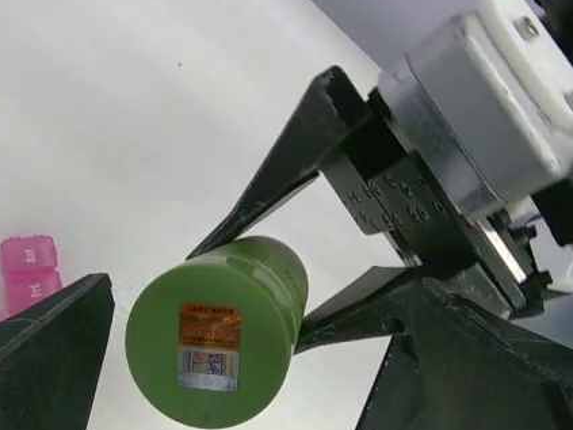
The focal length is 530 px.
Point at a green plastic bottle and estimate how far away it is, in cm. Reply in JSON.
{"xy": [213, 327], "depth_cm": 15.3}
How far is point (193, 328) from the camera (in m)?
0.153
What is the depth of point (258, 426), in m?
0.470
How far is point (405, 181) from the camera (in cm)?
18.1
